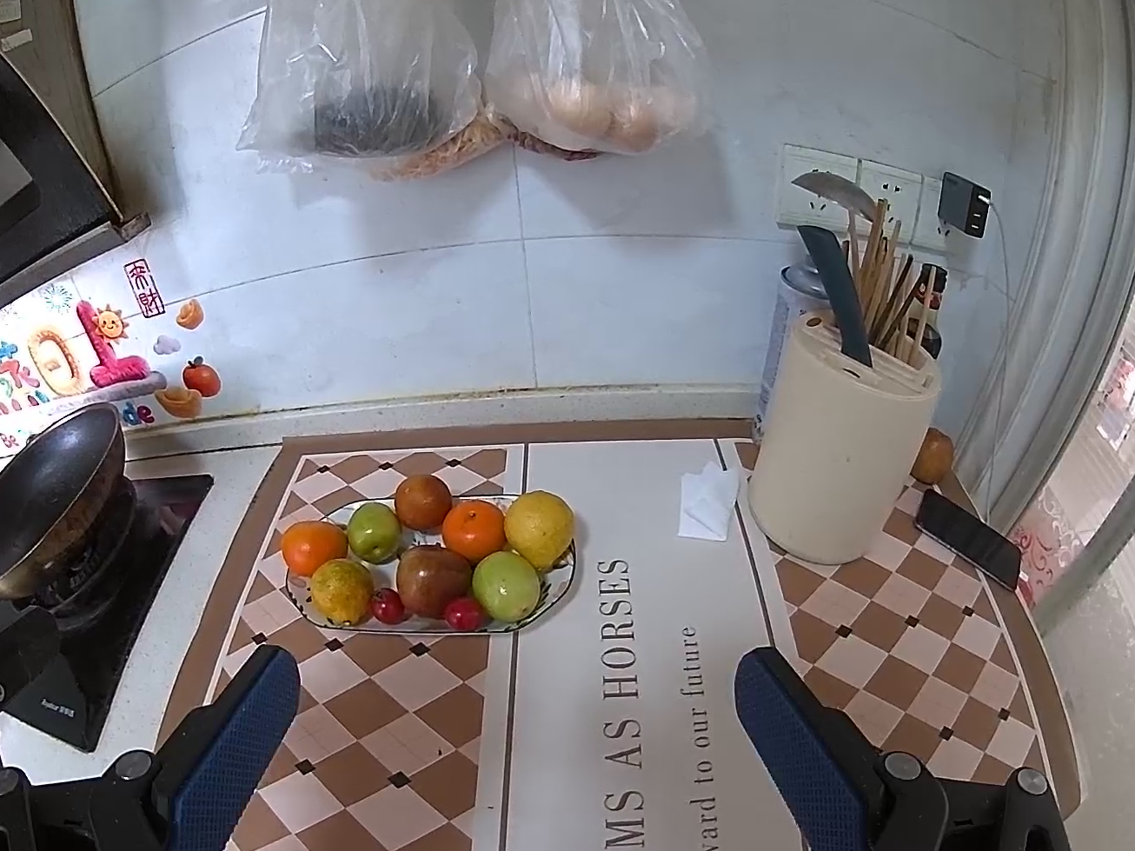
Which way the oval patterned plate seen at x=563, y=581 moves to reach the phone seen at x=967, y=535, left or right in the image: right.
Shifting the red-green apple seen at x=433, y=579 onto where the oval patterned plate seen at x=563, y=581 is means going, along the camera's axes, 10.8 centimetres right, 0.6 centimetres down and 2.8 centimetres forward.
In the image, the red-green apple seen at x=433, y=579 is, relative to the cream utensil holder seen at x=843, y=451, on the left.
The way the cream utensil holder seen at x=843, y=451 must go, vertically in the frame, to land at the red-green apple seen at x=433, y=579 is down.
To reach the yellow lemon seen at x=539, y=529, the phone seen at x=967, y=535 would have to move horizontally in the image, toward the left.
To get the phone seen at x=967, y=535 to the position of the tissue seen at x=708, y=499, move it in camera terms 32.1 centimetres left, 4.2 centimetres up and 6.1 centimetres forward.
